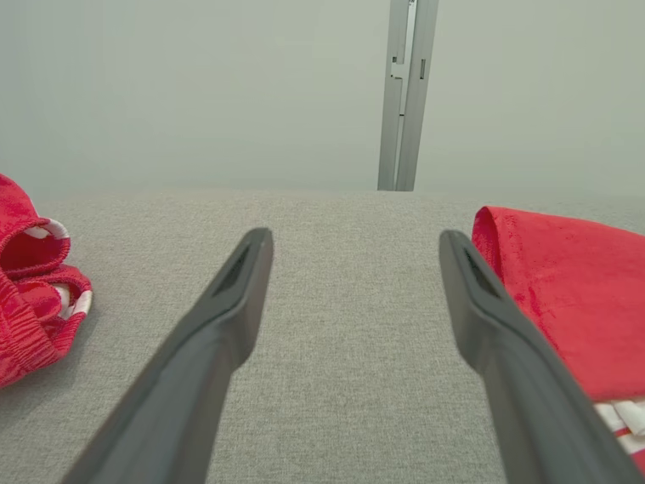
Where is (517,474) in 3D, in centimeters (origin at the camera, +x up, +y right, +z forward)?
(-3.8, 3.2, 6.7)

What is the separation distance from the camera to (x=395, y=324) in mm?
308

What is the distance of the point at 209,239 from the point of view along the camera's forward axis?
0.411m

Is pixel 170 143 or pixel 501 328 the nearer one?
pixel 501 328

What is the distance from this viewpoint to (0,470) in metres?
0.223

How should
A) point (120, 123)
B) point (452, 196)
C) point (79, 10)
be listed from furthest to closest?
point (120, 123) > point (79, 10) > point (452, 196)

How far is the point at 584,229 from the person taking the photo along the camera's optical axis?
31.2cm

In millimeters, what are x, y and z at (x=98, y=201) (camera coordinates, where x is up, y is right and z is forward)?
(49, -267, 498)

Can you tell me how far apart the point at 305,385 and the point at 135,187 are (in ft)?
2.380

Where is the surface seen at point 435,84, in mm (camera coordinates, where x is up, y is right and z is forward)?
(298, 213, 760)

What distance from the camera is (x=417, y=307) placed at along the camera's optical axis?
12.71 inches

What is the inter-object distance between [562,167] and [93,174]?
3.197 feet

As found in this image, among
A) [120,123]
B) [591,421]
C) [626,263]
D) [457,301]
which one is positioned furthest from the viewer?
[120,123]

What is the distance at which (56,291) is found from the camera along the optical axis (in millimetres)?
292

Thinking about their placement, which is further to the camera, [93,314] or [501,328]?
[93,314]

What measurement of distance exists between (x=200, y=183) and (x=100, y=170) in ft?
0.674

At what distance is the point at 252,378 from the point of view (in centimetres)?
27.1

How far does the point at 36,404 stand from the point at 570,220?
0.391 m

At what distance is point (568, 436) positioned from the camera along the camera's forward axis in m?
0.061

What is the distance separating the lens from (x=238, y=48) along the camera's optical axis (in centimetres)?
73.3

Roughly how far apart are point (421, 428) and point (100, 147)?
32.31 inches

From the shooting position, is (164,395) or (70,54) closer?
(164,395)

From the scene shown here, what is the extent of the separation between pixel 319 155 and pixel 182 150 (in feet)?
0.901
